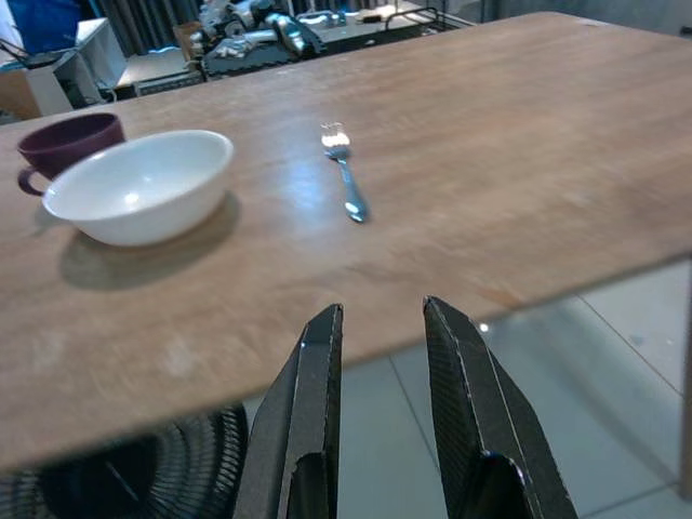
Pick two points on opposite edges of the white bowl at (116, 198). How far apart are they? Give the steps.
Real span ≈ 12.7 cm
Endpoints: (54, 215), (224, 170)
Span in the image = √((224 - 54)² + (215 - 170)²) = 176 px
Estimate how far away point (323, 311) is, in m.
0.096
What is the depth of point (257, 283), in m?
0.287
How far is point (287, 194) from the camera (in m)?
0.379
